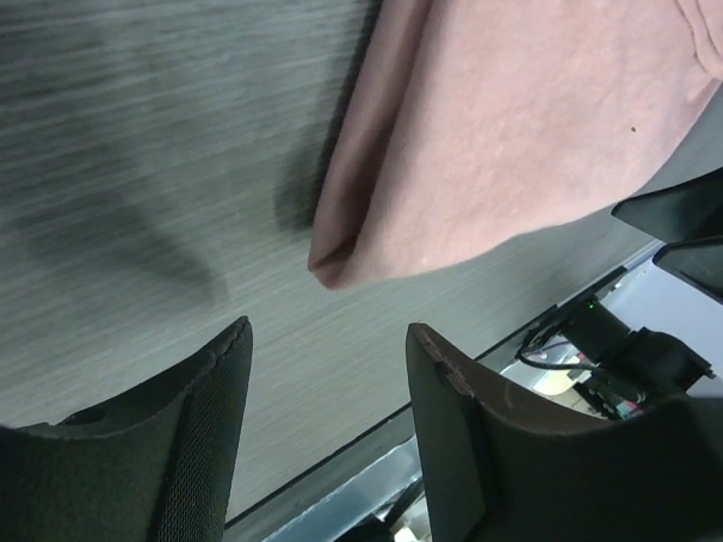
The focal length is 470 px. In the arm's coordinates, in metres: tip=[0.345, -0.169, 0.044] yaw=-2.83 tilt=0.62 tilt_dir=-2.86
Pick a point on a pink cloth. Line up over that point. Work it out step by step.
Pink cloth: pixel (517, 103)
Going straight down, the gripper lands at: (283, 264)
Gap right in the picture ≈ 0.073 m
Gap up in the picture ≈ 0.049 m
Picture right, in the arm's axes = (cos(yaw), sin(yaw)) = (cos(-2.83), sin(-2.83)) = (-0.952, -0.307)
Picture up, in the arm's axes = (-sin(yaw), cos(yaw)) = (0.307, -0.952)
Move = gap right × picture right + gap up × picture up = 0.073 × (-0.952, -0.307) + 0.049 × (0.307, -0.952) = (-0.054, -0.069) m
New position = tip + move = (0.345, -0.169) + (-0.054, -0.069) = (0.291, -0.238) m
Distance to move = √((-0.054)² + (-0.069)²) = 0.088 m
Lined up to begin with (within 0.02 m)? 0.088 ≥ 0.02, so no
